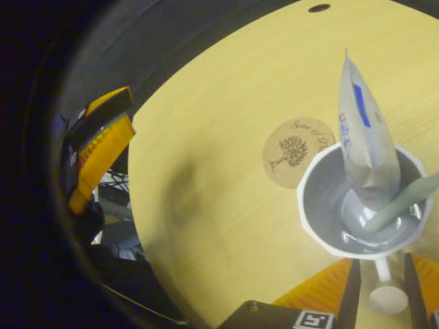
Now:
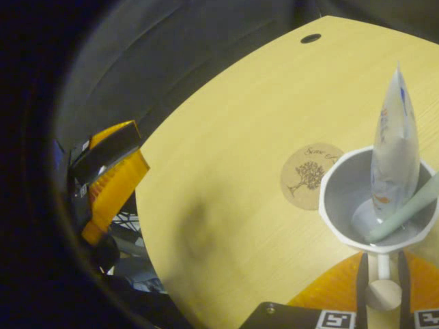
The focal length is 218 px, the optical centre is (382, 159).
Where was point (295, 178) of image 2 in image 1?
[278, 152]
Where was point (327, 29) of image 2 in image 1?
[338, 0]
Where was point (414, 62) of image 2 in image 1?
[424, 42]
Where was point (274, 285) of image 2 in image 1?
[251, 259]
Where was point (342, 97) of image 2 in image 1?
[340, 71]
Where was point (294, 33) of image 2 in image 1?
[304, 2]
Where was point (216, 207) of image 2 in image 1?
[203, 170]
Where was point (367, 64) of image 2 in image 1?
[373, 39]
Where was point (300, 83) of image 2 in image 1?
[300, 53]
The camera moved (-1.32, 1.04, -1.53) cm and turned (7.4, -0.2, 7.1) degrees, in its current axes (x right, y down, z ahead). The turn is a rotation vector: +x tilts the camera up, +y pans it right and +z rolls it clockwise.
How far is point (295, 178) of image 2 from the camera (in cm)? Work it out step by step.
Same point in image 1: (278, 152)
Lens distortion: too large to triangulate
Estimated depth ≈ 26.4 cm
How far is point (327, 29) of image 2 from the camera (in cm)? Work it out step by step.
Same point in image 1: (338, 0)
Lens distortion: too large to triangulate
Estimated depth ≈ 47.4 cm
